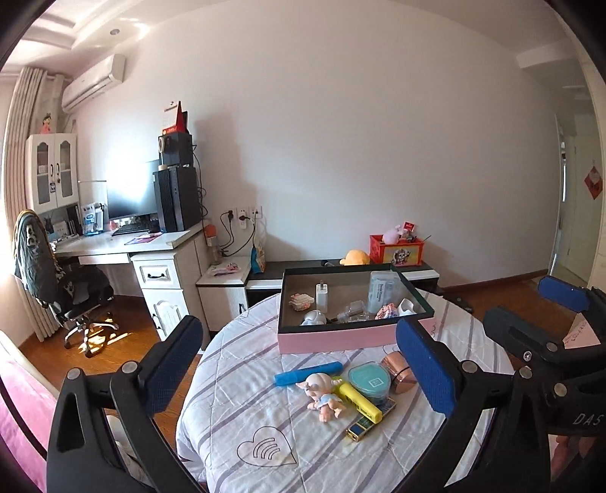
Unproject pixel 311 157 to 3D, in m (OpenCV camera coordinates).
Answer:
(0.091, -0.596, 1.425)

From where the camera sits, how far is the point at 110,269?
170.0cm

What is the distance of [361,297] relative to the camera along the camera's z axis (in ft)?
1.728

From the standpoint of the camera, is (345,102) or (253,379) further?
(345,102)

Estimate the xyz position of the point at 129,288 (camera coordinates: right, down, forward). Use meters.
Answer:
(-1.581, 0.361, 1.761)

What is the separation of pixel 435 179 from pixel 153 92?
2.255m

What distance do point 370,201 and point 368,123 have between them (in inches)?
21.31

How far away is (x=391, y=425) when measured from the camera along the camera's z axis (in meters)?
0.217

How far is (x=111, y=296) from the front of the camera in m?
1.314

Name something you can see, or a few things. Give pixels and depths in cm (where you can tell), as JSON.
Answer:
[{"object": "yellow highlighter", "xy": [360, 401], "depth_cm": 23.6}, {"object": "white charger", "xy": [322, 298], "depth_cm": 46.7}, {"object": "white striped cloth", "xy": [265, 417], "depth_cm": 24.6}, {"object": "clear case", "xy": [381, 292]}, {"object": "office chair", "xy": [64, 292]}, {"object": "blue marker", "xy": [308, 372], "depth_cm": 30.8}]

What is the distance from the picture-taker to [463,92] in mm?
1220

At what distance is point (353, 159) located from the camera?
4.689 ft

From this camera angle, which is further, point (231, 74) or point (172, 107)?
point (231, 74)

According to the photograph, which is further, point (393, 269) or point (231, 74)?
point (231, 74)

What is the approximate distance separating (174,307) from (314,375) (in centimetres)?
111.7

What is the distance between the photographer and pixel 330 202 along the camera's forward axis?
1.511 m

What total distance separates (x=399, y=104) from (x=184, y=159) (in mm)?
1488

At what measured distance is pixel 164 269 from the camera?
1055mm
